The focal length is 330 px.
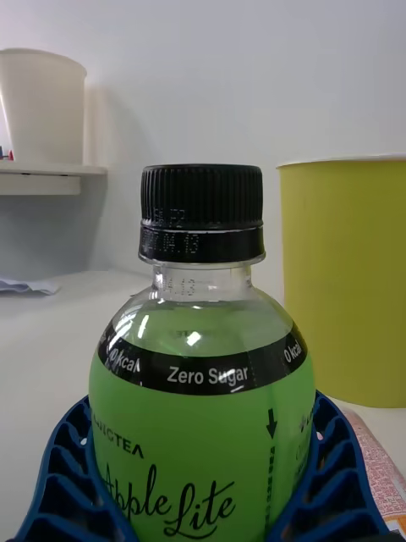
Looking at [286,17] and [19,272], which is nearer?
[286,17]

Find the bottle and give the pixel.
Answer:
(204, 406)

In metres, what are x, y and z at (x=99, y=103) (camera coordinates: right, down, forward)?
(-0.254, -0.416, 0.815)

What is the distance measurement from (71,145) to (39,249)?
1.419 feet

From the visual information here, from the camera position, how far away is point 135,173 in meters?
0.779

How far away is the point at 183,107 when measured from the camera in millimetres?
643

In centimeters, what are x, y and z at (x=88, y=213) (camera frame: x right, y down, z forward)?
(-31.9, -16.3, 93.1)

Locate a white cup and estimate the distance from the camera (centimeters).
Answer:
[42, 105], 73.7 centimeters

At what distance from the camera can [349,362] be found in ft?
1.038

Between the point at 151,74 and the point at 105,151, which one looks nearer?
the point at 151,74

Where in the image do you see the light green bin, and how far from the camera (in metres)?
(348, 279), 0.295 metres

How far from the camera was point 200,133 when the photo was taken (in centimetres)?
62.6

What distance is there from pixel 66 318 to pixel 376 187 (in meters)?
0.485

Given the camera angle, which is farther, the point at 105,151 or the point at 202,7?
the point at 105,151

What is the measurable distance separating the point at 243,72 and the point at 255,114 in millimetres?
72

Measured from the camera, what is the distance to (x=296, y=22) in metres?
0.461

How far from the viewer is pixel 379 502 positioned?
0.165 m

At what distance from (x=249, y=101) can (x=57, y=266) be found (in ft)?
2.629

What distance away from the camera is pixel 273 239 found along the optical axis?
0.567 m

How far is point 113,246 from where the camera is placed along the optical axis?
34.97 inches
